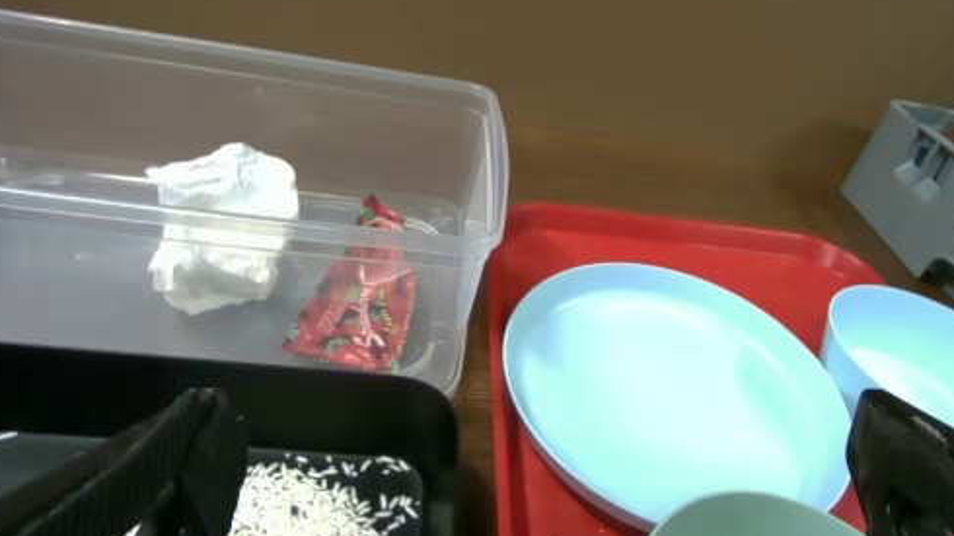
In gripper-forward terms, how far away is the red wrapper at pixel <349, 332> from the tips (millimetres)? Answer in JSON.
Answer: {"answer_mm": 186}
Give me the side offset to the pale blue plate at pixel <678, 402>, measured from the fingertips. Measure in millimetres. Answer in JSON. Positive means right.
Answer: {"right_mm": 70}
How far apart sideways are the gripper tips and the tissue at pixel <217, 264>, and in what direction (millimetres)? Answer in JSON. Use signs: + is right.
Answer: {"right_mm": -168}
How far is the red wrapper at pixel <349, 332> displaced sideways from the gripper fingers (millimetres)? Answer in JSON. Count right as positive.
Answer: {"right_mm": -101}
